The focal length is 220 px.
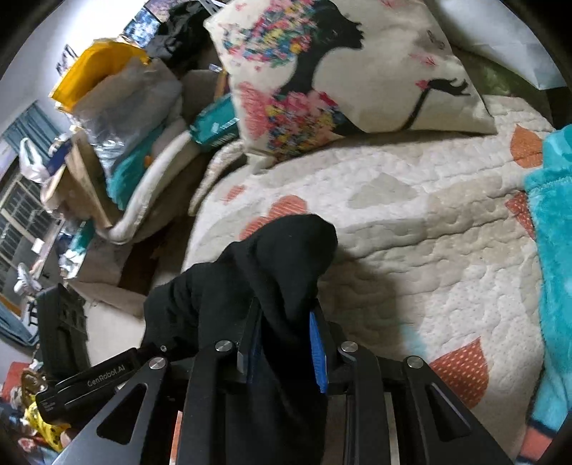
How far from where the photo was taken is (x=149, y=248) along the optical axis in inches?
43.25

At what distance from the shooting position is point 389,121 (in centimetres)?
20.7

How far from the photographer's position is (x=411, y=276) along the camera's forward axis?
0.530ft

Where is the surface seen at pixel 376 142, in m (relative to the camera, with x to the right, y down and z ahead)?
(0.120, -0.134, 0.244)

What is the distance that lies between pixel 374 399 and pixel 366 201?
20.2 cm

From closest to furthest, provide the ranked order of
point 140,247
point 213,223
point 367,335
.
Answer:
point 367,335
point 213,223
point 140,247

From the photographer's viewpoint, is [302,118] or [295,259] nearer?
[295,259]

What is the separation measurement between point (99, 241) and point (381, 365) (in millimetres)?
1234

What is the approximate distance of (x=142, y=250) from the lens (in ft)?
3.505

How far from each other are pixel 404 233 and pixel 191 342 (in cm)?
20.9

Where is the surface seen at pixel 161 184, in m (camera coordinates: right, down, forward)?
(-0.270, -0.137, 0.420)

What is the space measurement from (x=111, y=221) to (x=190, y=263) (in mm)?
509

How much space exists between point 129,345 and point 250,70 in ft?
4.405

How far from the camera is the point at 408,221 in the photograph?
0.532 feet

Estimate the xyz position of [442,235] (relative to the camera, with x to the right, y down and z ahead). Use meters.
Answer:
(0.137, -0.010, 0.154)

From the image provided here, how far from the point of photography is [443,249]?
0.152m

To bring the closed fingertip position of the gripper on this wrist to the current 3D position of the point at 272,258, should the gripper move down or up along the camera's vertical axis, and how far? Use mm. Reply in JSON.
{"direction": "up", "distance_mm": 30}

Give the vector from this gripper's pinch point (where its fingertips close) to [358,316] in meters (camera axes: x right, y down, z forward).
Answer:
(0.063, 0.023, 0.044)

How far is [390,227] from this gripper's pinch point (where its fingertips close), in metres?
0.112

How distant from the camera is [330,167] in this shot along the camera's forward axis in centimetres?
26.6

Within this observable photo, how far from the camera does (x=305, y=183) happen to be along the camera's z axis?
0.277 metres

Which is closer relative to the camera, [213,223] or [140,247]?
[213,223]

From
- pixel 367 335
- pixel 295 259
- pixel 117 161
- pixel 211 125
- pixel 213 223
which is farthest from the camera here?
pixel 117 161

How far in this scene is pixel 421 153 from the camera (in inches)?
8.05

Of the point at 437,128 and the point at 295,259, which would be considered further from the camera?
the point at 437,128

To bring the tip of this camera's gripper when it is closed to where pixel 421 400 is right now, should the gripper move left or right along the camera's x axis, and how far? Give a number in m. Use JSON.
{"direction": "right", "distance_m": 0.043}

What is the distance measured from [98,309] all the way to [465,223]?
2392mm
